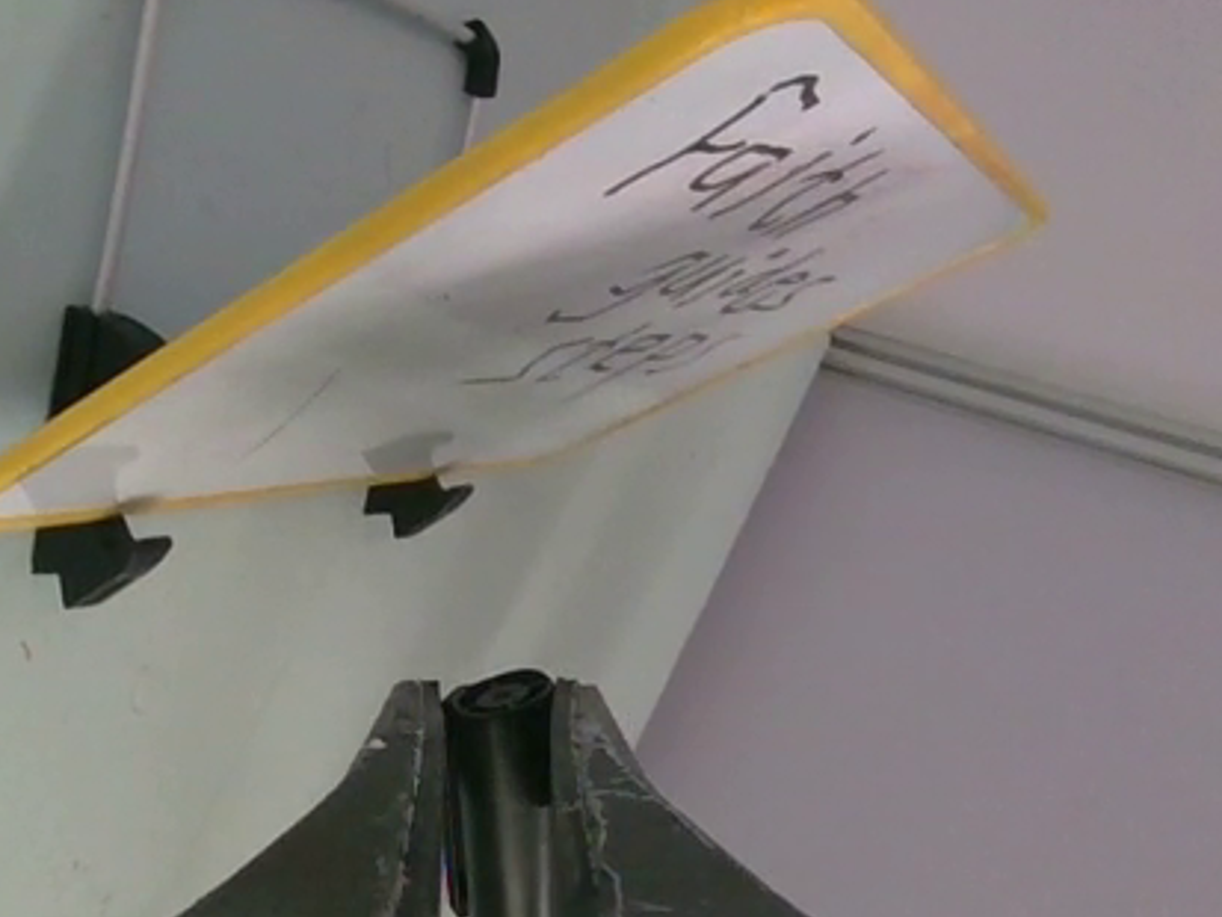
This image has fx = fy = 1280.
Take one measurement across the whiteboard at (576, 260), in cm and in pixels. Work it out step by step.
Actual size ≈ 21.8 cm
Endpoints: (38, 525), (935, 84)
Apparent size = √((935 - 38)² + (525 - 84)²) = 1000 px
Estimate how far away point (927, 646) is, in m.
0.869
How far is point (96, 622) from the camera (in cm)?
36.4
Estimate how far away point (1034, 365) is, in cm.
83.6
